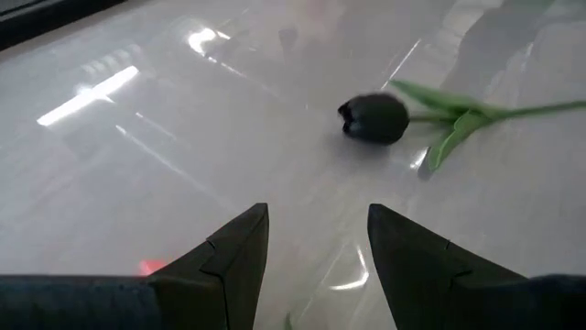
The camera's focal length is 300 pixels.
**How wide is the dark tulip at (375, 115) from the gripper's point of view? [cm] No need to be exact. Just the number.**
4

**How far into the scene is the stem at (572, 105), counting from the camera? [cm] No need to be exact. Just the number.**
27

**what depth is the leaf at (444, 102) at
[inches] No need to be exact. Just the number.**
9

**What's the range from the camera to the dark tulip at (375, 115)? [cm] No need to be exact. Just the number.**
19

